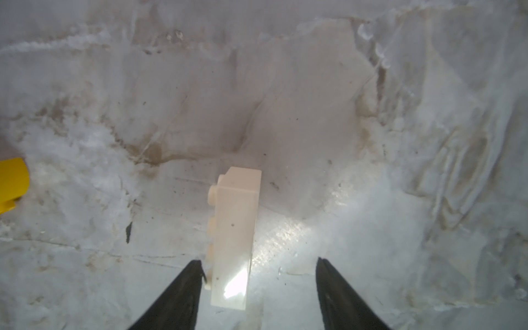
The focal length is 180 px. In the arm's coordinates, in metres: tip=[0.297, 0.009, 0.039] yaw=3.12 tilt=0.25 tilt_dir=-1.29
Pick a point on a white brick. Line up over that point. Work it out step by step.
White brick: at (233, 236)
Spot straight below the gripper: (264, 235)
Error right in the picture ≈ -0.013 m
Error up in the picture ≈ 0.019 m
Picture right, in the arm's axes = (cos(yaw), sin(yaw)) = (cos(3.12), sin(3.12)) = (-1.000, 0.022)
Picture up, in the arm's axes = (-sin(yaw), cos(yaw)) = (-0.022, -1.000)
Move = error right × picture right + error up × picture up = -0.013 × (-1.000, 0.022) + 0.019 × (-0.022, -1.000) = (0.013, -0.019) m
Goal = tip + move = (0.297, 0.009) + (0.013, -0.019) = (0.310, -0.010) m
Distance to move = √(0.013² + (-0.019)²) = 0.023 m
Lined up before the move (within 0.02 m)? 0.023 ≥ 0.02, so no
